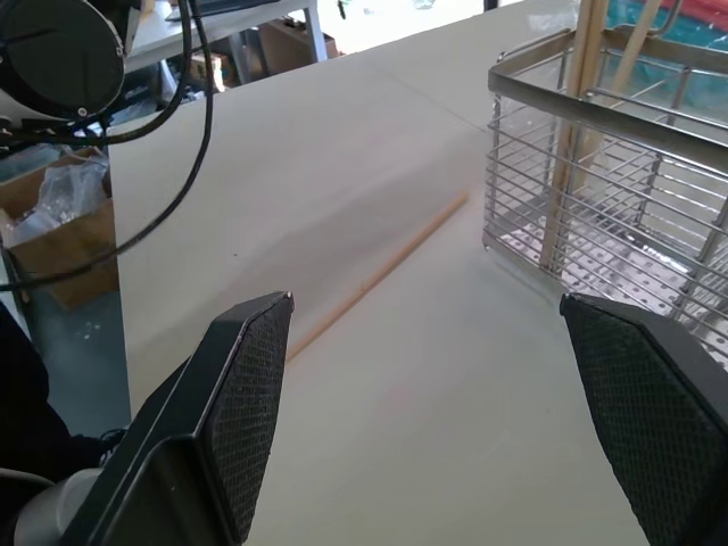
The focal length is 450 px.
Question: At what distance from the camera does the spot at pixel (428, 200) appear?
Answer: 409 millimeters.

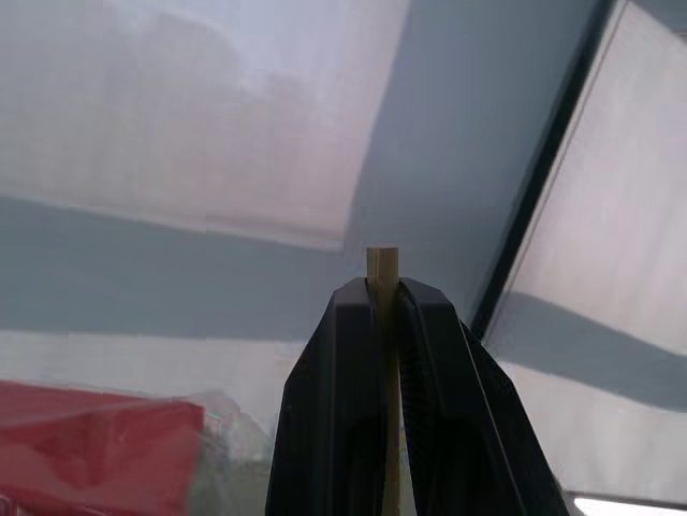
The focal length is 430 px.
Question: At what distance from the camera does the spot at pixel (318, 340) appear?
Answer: 74 millimeters.

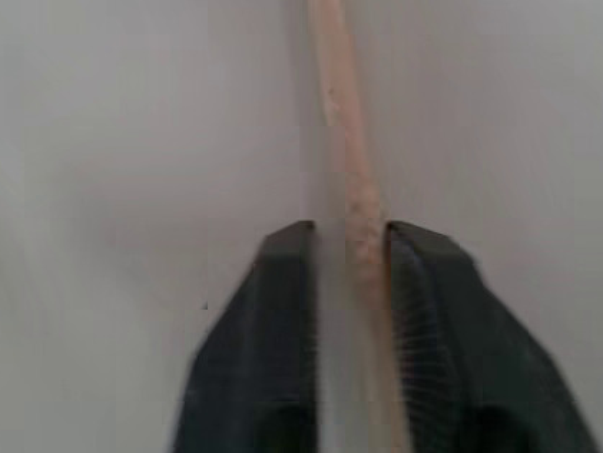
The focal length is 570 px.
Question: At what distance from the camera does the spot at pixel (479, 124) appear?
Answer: 107 millimeters.

